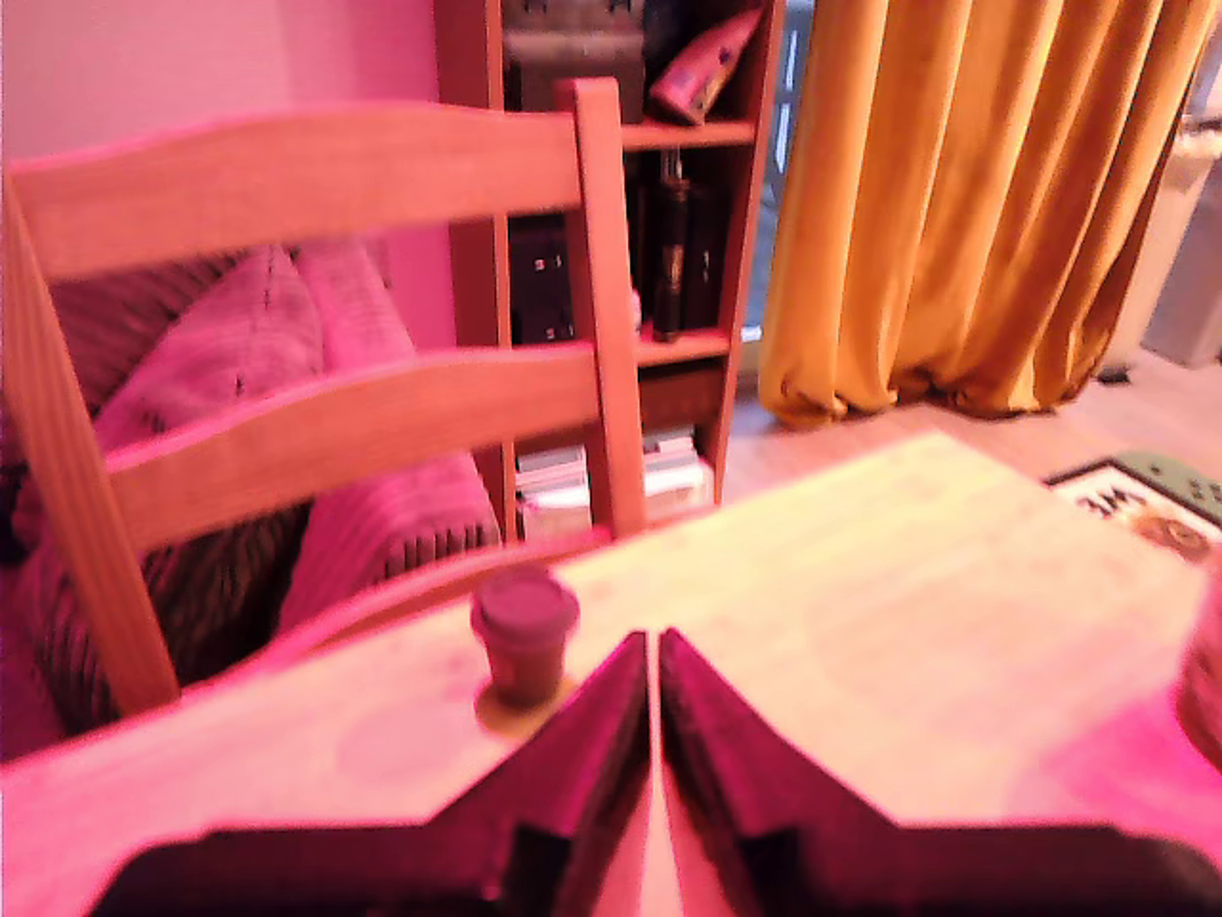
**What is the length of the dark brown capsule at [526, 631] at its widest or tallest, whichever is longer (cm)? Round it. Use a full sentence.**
The length of the dark brown capsule at [526, 631] is about 5 cm.

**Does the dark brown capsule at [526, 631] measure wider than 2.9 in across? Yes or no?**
No

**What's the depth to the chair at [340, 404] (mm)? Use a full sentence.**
The estimated depth of the chair at [340, 404] from the camera is 457 mm.

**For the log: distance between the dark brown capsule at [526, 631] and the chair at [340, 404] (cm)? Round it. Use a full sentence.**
Taking depth into account, the dark brown capsule at [526, 631] and the chair at [340, 404] are 23 cm apart.

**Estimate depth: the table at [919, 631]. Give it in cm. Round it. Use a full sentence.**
Measured from the camera, the table at [919, 631] is 34 cm away.

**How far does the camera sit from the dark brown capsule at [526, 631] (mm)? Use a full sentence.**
From where the picture was taken, the dark brown capsule at [526, 631] is about 276 mm away.

